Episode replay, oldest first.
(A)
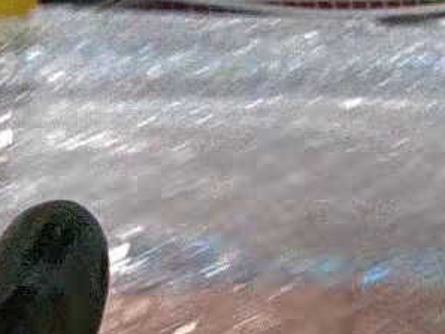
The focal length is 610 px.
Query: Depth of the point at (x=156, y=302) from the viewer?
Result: 6.8 in
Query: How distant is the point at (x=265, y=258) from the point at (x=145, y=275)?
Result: 1.4 in
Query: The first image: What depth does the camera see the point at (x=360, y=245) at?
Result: 7.2 in
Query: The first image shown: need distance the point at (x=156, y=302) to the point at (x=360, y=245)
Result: 2.5 in
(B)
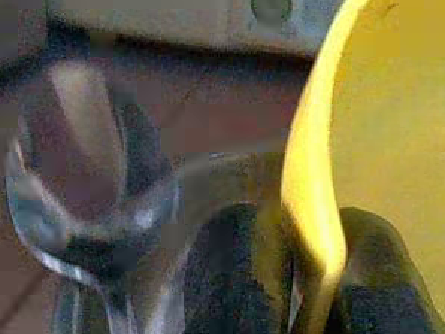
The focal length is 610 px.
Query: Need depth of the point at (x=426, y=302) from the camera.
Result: 2.7 in
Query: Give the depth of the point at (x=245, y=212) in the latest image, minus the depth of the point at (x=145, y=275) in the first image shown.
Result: -3.4 in
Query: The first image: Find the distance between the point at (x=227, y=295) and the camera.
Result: 6.9 in
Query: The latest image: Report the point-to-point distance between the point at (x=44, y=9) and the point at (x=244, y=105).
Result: 4.2 in
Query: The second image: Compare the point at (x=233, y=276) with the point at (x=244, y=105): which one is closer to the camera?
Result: The point at (x=233, y=276)
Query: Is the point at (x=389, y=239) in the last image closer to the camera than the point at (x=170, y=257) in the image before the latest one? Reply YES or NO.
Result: YES
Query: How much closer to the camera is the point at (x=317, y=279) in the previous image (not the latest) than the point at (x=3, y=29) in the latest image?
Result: 3.9 in
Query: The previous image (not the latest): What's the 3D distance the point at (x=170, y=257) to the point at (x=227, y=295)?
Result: 0.8 in
